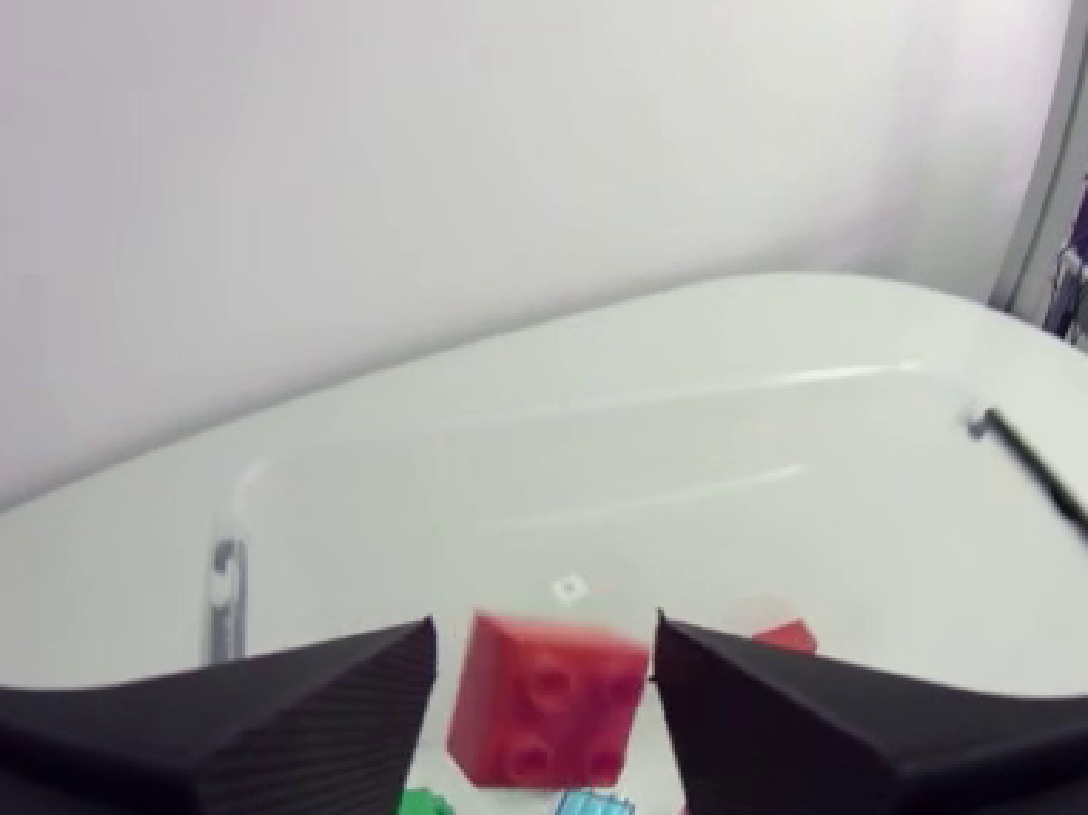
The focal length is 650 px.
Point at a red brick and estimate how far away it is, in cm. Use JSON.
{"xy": [548, 699], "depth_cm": 9.6}
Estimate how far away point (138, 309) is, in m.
0.396
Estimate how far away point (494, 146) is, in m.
0.475
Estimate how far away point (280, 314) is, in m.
0.468
